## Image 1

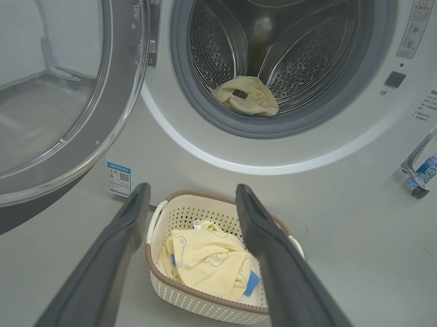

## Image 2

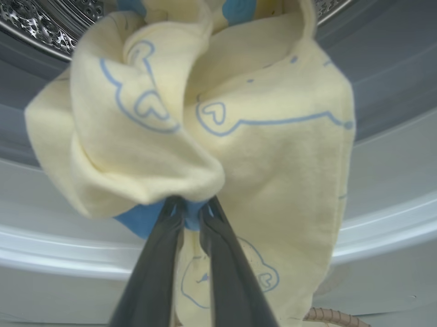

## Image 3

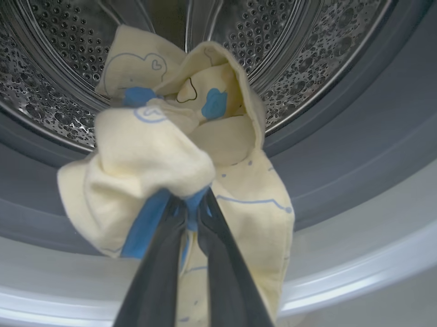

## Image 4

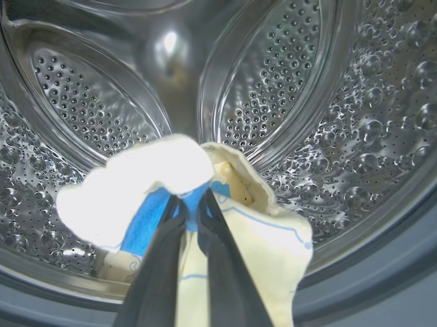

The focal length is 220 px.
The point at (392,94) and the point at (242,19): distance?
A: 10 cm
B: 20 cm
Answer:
B
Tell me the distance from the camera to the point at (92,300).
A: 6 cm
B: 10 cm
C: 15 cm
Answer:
C
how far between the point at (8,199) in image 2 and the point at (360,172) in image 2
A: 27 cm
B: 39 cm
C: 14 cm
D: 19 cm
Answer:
D
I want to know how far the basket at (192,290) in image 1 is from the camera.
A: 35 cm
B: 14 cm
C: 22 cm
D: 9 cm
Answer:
A
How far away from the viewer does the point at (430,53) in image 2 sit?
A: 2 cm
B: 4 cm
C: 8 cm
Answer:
C
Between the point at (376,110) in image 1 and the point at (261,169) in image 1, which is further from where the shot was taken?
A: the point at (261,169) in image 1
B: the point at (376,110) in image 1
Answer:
A
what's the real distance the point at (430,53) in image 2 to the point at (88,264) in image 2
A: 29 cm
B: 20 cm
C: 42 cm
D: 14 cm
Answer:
B
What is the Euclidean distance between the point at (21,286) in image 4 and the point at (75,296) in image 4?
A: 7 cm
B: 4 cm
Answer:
B
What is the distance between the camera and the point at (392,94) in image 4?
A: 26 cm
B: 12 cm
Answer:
A
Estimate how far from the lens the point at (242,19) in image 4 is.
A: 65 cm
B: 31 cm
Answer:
B
